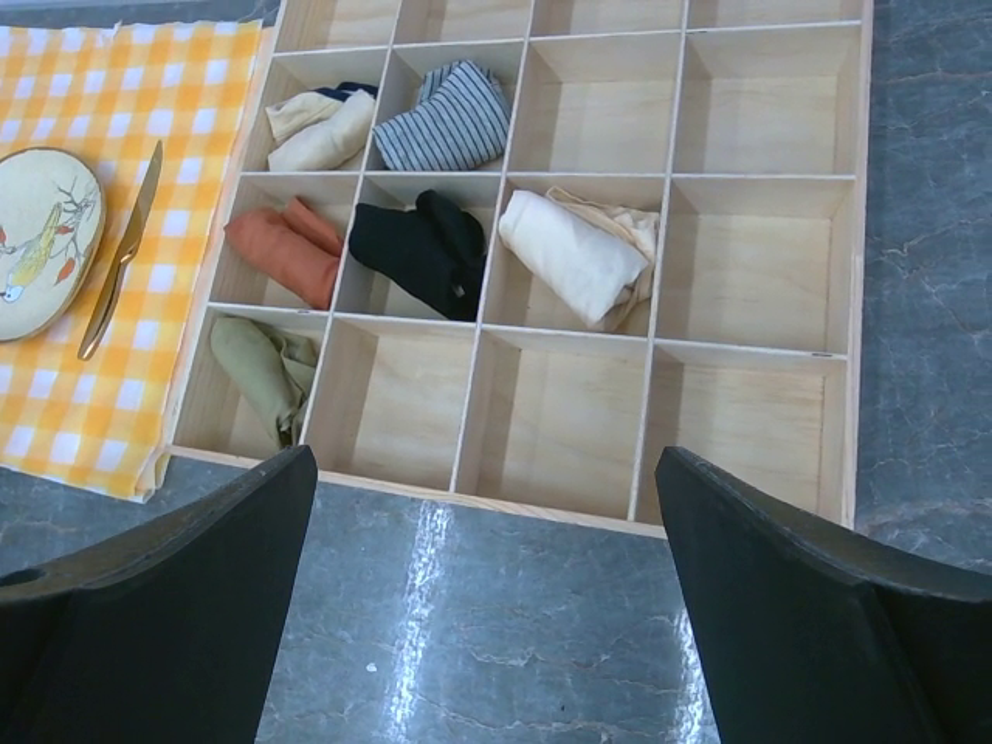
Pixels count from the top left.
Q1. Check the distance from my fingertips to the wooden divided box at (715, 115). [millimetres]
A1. about 388 mm

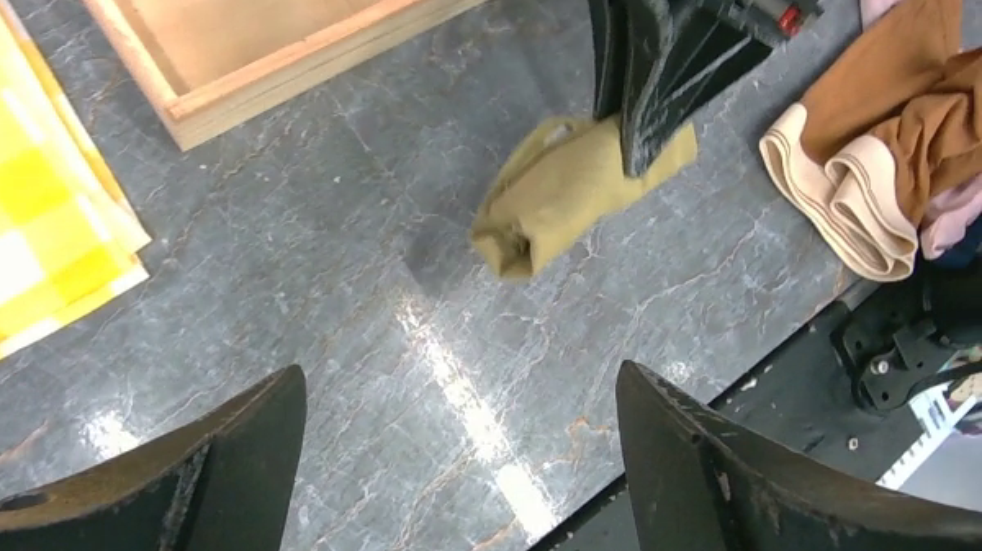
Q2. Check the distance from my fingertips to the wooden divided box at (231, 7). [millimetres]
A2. about 251 mm

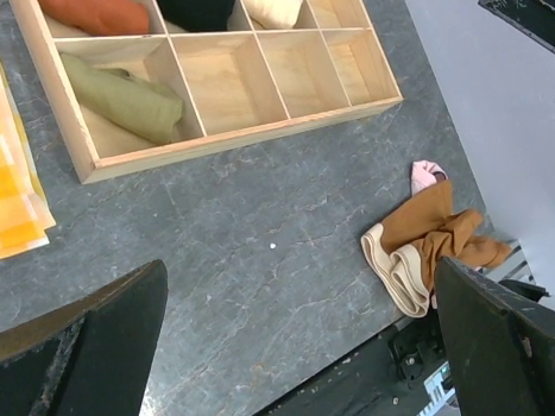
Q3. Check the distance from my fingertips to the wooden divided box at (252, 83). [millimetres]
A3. about 437 mm

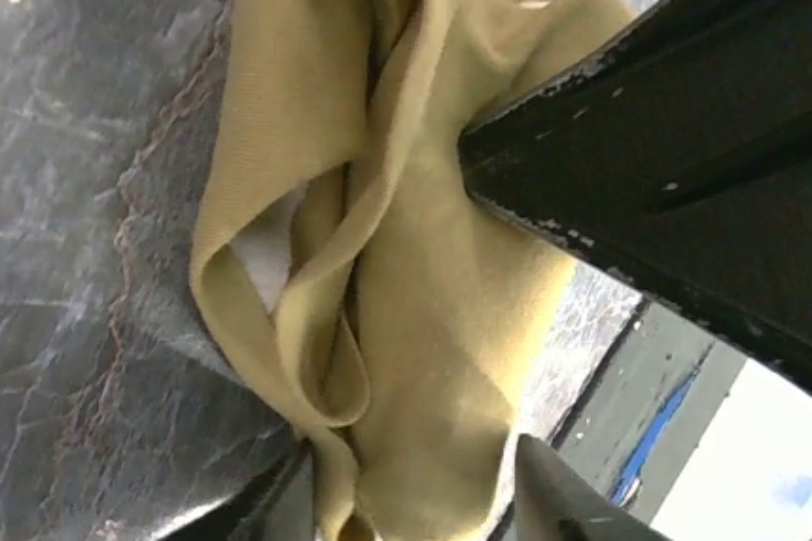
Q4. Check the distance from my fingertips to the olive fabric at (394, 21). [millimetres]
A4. about 79 mm

